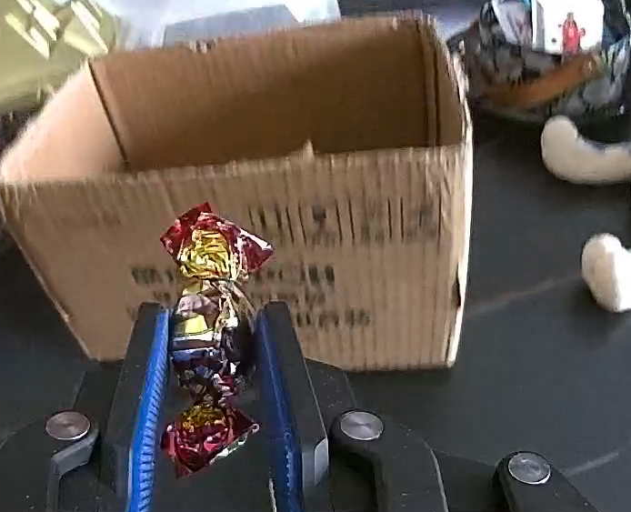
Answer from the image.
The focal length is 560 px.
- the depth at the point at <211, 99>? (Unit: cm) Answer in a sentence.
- Along the camera's viewing axis, the point at <211, 99> is 36.0 centimetres out.
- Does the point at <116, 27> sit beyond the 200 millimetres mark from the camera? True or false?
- true
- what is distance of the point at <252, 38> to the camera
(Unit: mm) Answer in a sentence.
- Measured from the camera, the point at <252, 38> is 328 millimetres away.
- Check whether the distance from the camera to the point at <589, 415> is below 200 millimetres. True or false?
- false
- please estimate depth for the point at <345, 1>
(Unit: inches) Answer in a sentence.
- The distance from the camera to the point at <345, 1> is 51.4 inches.
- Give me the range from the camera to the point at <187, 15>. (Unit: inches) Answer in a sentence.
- The point at <187, 15> has a depth from the camera of 17.6 inches.
